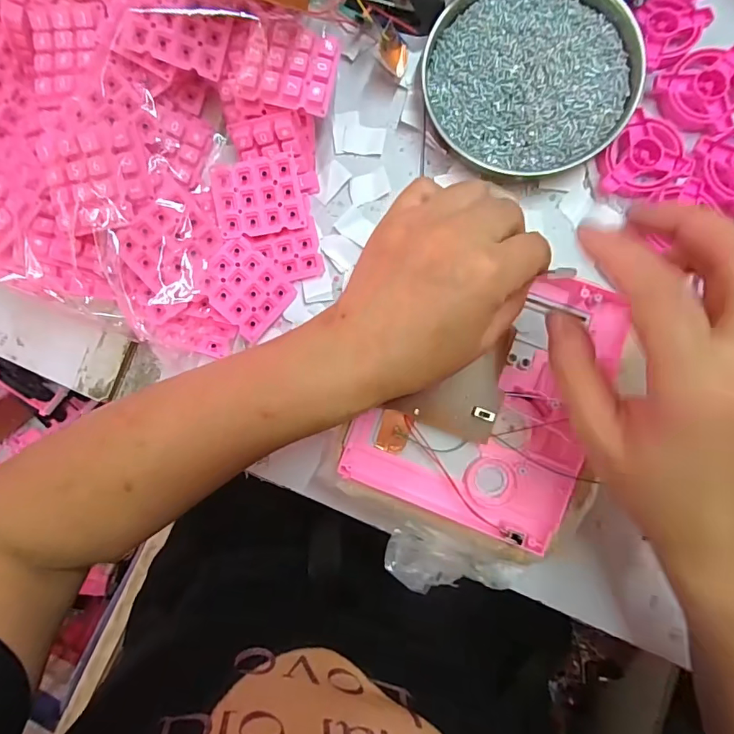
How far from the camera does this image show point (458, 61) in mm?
318

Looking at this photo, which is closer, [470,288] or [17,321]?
[470,288]

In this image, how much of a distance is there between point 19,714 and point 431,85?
16.54 inches

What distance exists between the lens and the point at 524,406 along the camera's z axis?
11.86 inches

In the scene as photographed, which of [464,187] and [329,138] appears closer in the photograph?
[464,187]

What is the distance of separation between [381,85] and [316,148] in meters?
0.07

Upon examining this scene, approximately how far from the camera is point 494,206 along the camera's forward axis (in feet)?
0.77

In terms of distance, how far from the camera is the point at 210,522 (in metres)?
0.41

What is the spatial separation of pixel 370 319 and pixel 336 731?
175 millimetres

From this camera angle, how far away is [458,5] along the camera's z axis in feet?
1.03

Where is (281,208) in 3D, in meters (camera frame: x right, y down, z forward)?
(-0.060, -0.110, 0.315)

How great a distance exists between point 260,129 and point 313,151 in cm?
4.1

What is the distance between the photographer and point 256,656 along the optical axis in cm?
22.8

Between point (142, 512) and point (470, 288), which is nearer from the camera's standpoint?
point (470, 288)

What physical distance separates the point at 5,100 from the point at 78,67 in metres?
0.06

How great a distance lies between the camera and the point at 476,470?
0.31m

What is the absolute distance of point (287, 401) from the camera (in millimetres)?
227

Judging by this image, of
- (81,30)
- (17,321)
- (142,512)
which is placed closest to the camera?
(142,512)

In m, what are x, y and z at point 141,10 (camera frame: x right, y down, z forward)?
(-0.139, -0.219, 0.268)

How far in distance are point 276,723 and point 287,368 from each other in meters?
0.15

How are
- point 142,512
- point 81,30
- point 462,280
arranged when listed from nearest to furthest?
point 462,280, point 142,512, point 81,30

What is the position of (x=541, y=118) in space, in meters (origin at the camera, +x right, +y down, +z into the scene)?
(0.114, -0.167, 0.316)

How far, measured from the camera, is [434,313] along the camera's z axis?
0.22 m
